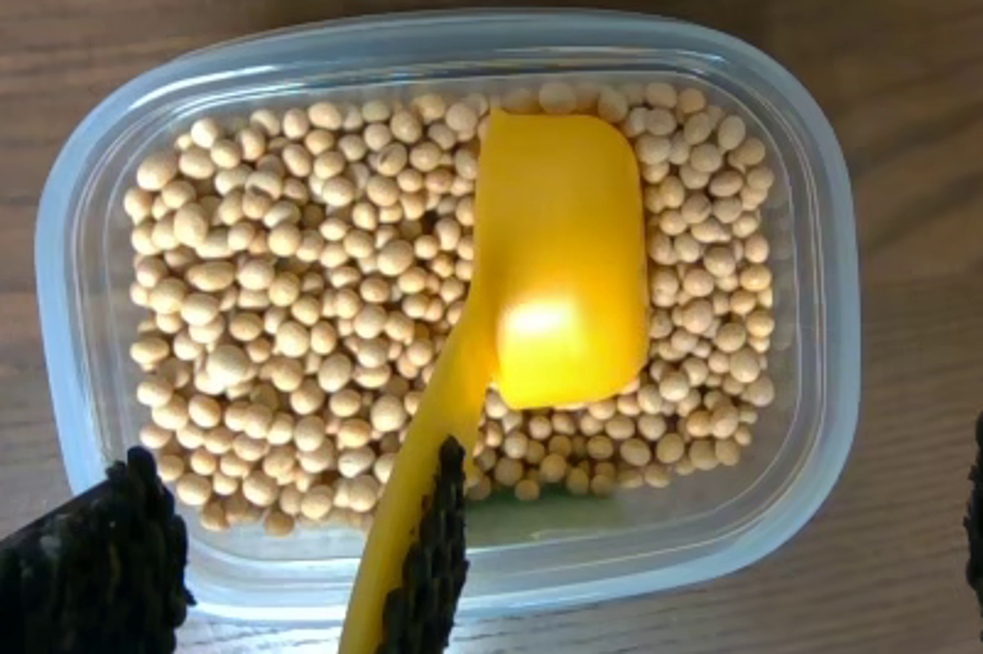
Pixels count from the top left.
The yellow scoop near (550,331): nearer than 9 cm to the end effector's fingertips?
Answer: yes
